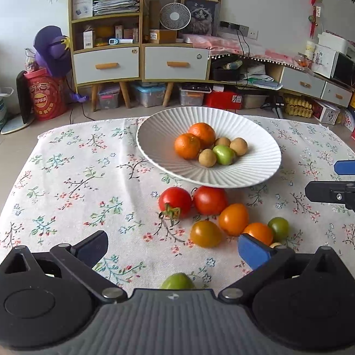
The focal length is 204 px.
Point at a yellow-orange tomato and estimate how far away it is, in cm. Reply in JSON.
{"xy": [206, 234], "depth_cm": 19.4}
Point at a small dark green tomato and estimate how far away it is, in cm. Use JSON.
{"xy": [278, 228], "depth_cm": 20.0}
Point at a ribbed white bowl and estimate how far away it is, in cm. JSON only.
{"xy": [255, 175], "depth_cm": 23.4}
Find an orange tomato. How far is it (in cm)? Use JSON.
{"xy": [234, 218], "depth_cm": 20.4}
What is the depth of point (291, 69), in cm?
103.2
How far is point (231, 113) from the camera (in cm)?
34.3
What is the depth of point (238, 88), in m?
1.130
